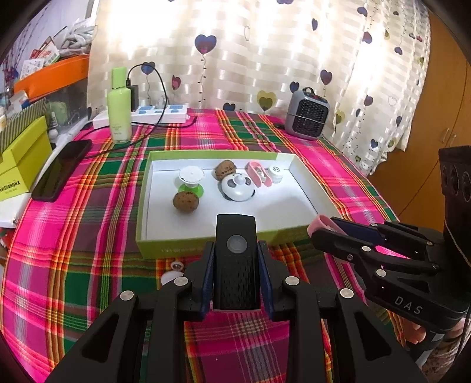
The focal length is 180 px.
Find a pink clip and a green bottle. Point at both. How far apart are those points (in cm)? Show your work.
Pink clip: pixel (255, 171), depth ≈ 27.0 cm
Green bottle: pixel (118, 99), depth ≈ 23.5 cm
Offset across the image ≈ 27.4 cm
Depth offset = 27.0 - 23.5 = 3.5 cm
Distance = sqrt(offset across the image^2 + depth offset^2) = sqrt(27.4^2 + 3.5^2) = 27.6 cm
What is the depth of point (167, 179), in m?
0.244
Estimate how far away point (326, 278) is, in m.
0.181
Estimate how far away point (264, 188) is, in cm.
27.1
